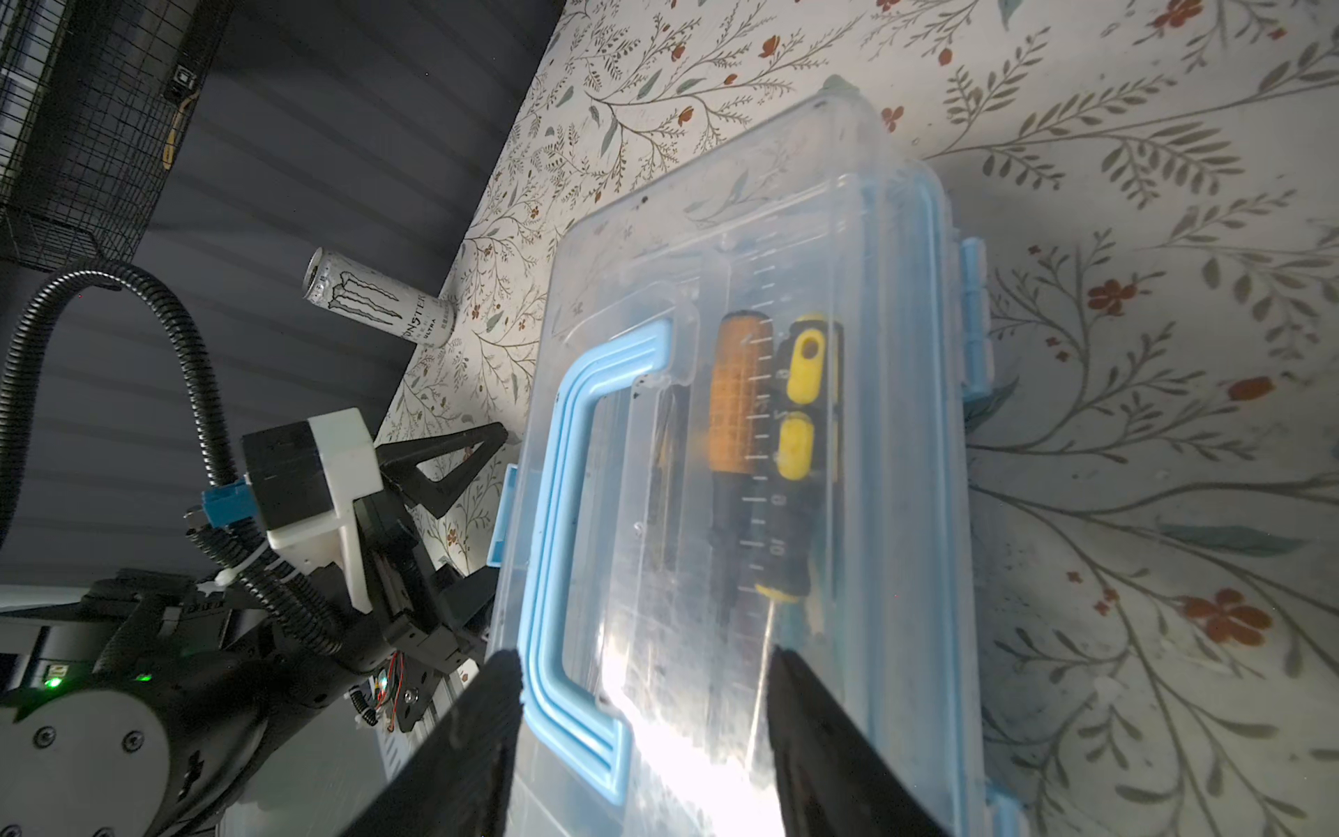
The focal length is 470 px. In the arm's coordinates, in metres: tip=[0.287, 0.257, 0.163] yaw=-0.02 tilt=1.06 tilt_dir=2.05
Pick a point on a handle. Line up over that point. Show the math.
Handle: pixel (588, 736)
Going straight down, the gripper lands at: (727, 664)
Gap right in the image ≈ -0.047 m
Gap up in the image ≈ -0.019 m
Image right, in the arm's axes = (cos(yaw), sin(yaw)) = (cos(-0.02), sin(-0.02)) = (1.000, -0.020)
Image up, in the arm's axes = (-sin(yaw), cos(yaw)) = (0.020, 1.000)
Move = gap right · image right + gap up · image up = -0.047 · (1.000, -0.020) + (-0.019) · (0.020, 1.000) = (-0.047, -0.018) m
New position = tip + move = (0.287, 0.257) + (-0.047, -0.018) = (0.240, 0.239) m
Distance to move = √((-0.047)² + (-0.018)²) = 0.050 m
Lined up to begin with (within 0.02 m)? 0.050 ≥ 0.02, so no
